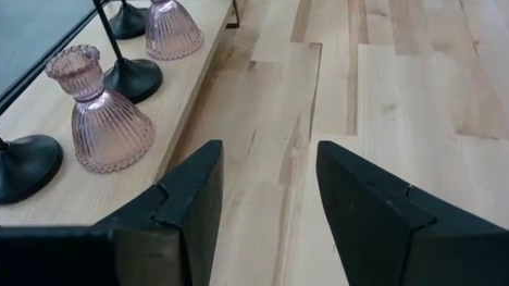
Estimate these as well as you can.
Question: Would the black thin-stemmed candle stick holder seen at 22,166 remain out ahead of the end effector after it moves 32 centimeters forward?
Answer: No

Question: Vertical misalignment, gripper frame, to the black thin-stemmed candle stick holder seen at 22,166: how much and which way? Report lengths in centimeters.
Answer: Down 10 centimeters

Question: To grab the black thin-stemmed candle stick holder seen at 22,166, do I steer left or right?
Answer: Left

